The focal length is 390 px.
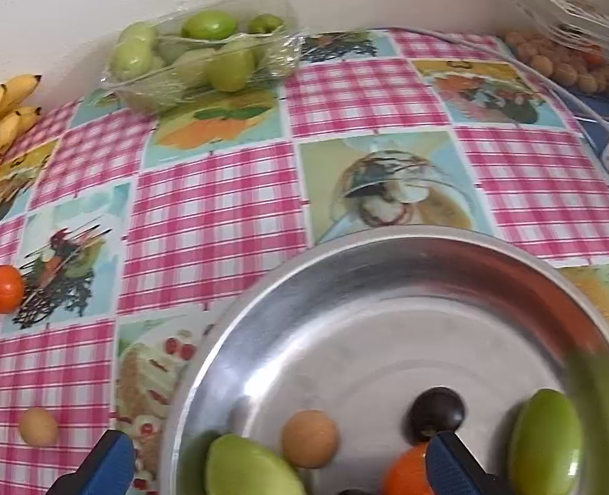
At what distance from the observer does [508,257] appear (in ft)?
0.583

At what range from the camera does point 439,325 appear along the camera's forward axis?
0.192 m

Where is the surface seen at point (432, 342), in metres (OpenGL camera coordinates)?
(0.067, -0.047, -0.188)

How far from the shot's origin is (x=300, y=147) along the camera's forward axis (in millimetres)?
280

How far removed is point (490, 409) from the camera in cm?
16.5

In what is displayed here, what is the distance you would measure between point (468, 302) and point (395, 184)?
0.312 feet

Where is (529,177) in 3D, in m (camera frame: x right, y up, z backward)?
(0.164, 0.059, -0.247)

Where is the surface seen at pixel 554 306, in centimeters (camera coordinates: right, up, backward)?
(13.0, -2.3, -16.9)

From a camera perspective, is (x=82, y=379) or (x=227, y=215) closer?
(x=82, y=379)

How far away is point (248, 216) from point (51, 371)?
0.167 meters

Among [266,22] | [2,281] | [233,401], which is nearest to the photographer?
[233,401]

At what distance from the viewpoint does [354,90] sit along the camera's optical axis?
0.319 metres

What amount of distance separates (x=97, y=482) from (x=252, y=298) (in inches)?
4.51

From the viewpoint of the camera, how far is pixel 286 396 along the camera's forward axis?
0.180 m

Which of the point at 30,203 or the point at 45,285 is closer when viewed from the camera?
the point at 45,285

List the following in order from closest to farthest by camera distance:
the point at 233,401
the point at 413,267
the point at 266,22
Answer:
1. the point at 233,401
2. the point at 413,267
3. the point at 266,22

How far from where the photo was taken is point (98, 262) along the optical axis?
0.812 feet

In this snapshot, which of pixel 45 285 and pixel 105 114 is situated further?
pixel 105 114

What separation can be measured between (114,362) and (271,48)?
0.272 m

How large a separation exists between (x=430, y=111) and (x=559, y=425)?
0.245 meters

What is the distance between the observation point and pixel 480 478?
0.074 m

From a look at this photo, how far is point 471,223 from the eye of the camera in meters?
0.230

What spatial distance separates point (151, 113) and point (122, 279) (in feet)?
0.590
